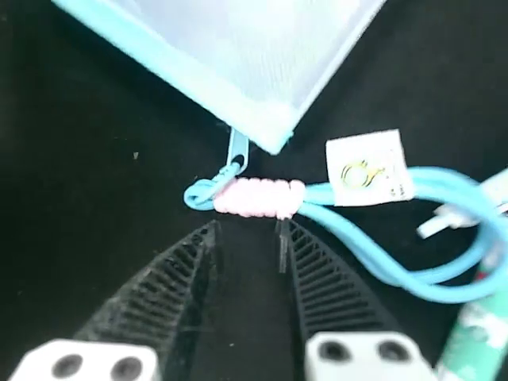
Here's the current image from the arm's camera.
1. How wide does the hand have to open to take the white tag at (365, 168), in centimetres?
3.1 cm
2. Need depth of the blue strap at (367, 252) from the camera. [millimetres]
144 mm
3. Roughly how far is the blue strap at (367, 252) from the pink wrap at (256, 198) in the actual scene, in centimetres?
4.9 cm
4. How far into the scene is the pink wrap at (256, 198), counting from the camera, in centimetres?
14.3 cm
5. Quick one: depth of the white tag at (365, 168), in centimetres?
14.7 cm
